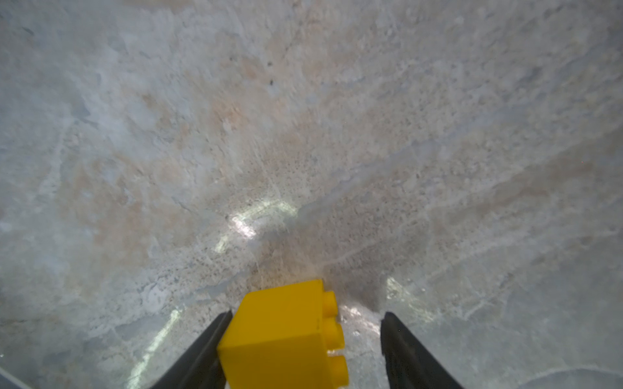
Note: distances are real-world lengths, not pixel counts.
As the crow flies, pixel column 123, row 120 to pixel column 389, row 13 is 118mm.
As the crow flies, pixel column 509, row 260 to pixel column 451, row 250 is 25mm.
As the crow flies, pixel column 551, row 263 to pixel column 451, row 278 is 41mm.
From the look of it, pixel column 123, row 120 is 96mm from the camera.
From the lens, pixel column 389, row 13 is about 82mm away.
